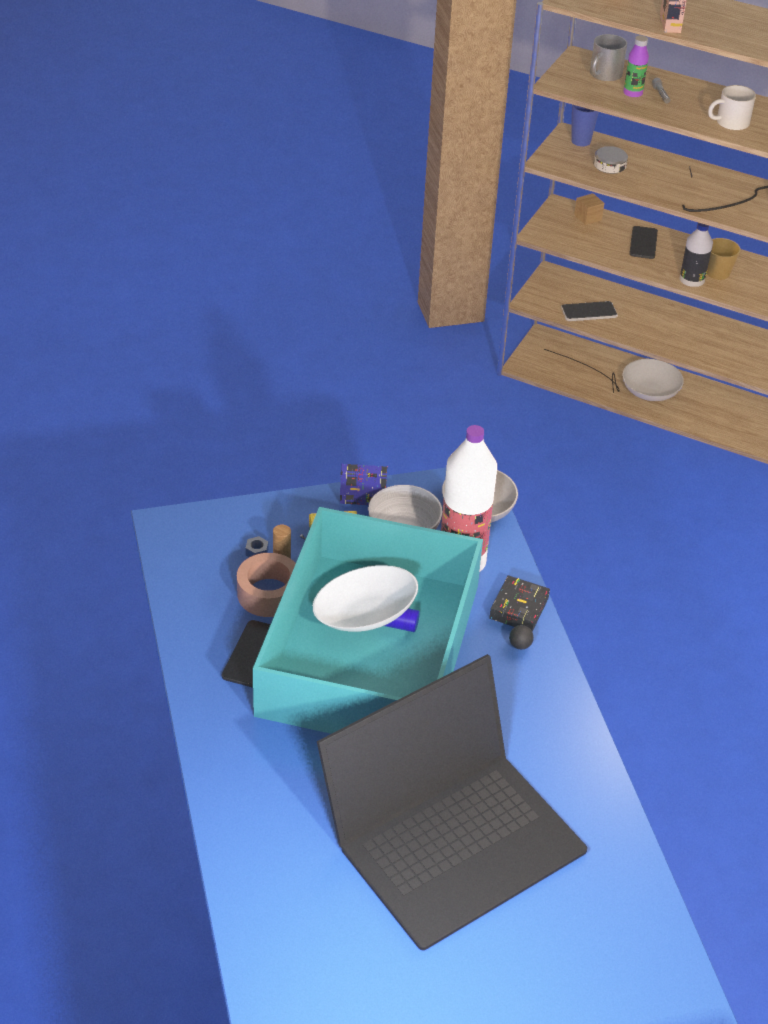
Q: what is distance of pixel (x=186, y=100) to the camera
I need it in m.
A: ~5.72 m
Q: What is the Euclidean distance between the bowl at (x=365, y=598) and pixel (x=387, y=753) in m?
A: ~0.43 m
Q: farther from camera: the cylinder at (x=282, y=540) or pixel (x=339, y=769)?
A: the cylinder at (x=282, y=540)
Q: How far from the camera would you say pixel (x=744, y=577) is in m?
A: ~4.10 m
